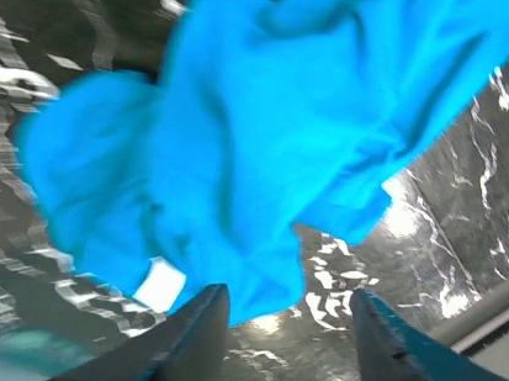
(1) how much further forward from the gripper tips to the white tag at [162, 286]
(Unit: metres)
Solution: The white tag at [162, 286]: 0.067 metres.
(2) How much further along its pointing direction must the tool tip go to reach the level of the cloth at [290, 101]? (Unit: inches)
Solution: 4.5 inches in the pointing direction.
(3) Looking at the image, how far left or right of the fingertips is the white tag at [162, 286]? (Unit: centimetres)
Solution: Roughly 7.2 centimetres left for the white tag at [162, 286].
